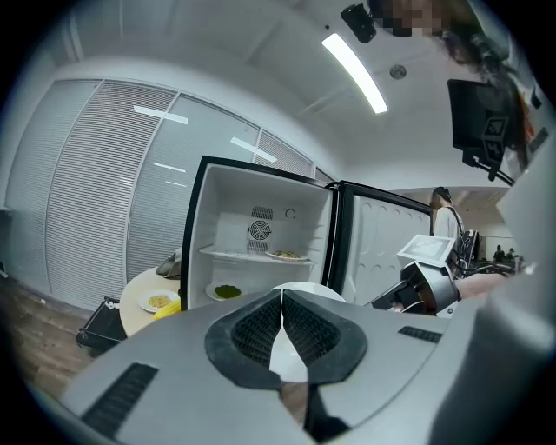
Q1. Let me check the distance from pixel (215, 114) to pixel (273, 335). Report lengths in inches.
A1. roughly 77.0 in

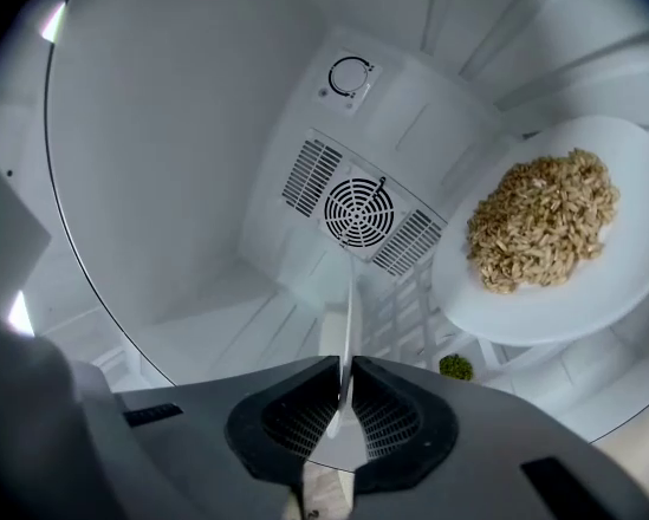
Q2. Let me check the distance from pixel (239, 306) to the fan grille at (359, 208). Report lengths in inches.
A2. roughly 8.2 in

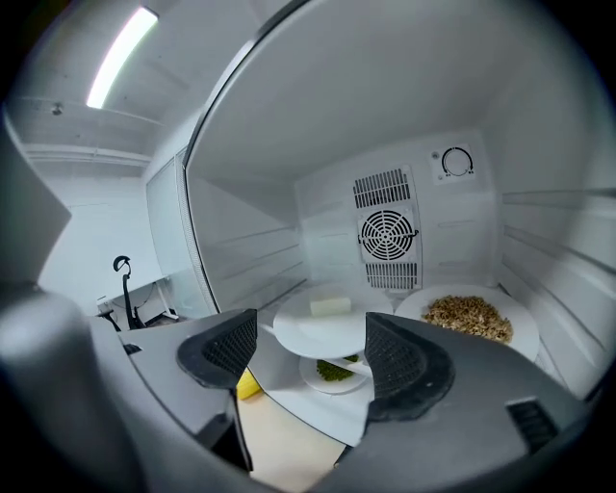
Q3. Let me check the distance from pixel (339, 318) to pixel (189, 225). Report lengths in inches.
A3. roughly 9.2 in

